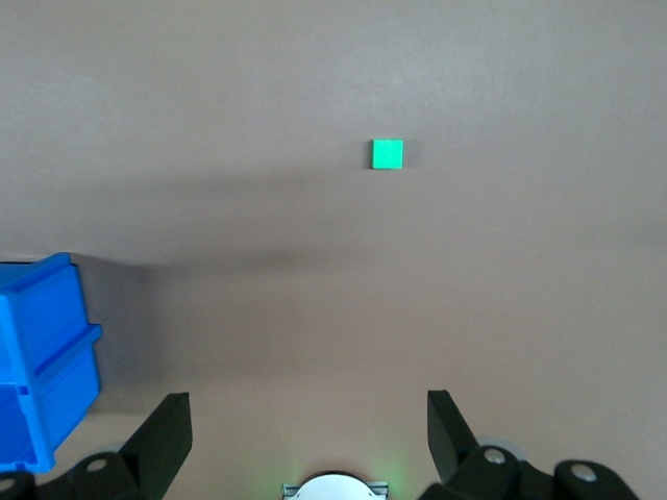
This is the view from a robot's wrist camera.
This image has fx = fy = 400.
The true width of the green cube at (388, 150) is 37 mm.
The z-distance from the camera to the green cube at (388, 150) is 502 mm.
